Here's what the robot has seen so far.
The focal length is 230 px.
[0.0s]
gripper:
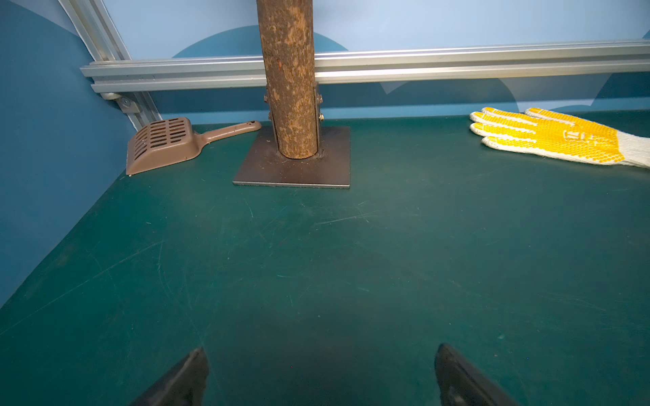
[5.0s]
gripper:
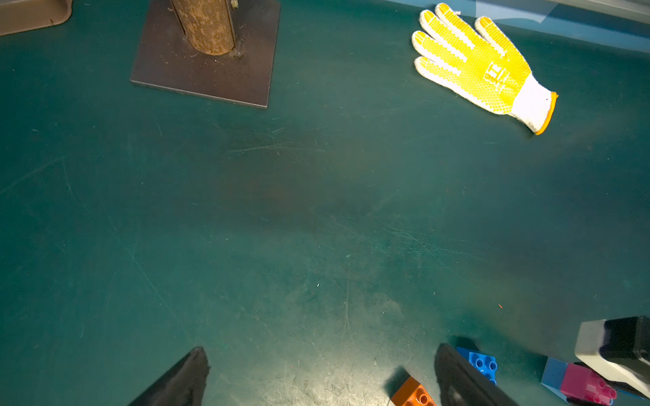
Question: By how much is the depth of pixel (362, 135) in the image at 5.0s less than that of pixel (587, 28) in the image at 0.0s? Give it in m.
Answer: 0.071

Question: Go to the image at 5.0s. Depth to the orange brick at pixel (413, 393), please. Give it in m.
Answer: 0.218

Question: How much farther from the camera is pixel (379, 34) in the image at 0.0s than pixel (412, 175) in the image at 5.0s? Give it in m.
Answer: 0.074

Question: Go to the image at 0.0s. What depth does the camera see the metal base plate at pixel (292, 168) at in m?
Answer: 0.286

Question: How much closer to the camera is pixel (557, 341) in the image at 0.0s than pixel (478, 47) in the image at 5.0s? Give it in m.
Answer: 0.166

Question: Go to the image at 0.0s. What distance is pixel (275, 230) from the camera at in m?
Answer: 0.225

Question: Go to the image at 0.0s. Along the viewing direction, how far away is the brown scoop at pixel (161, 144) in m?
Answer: 0.311

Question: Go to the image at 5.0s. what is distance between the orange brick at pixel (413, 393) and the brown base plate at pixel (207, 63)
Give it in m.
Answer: 0.397

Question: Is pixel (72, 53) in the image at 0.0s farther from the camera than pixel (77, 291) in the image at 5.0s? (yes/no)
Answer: yes

